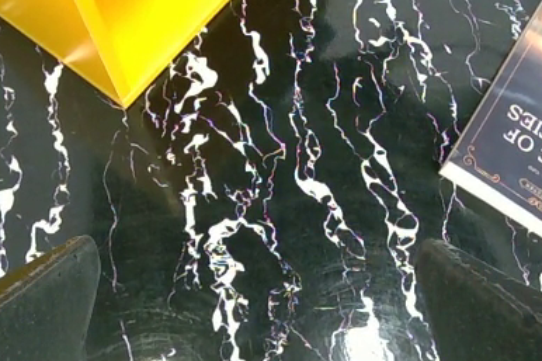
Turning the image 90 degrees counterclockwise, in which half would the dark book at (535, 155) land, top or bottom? top
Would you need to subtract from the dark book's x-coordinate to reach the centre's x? yes
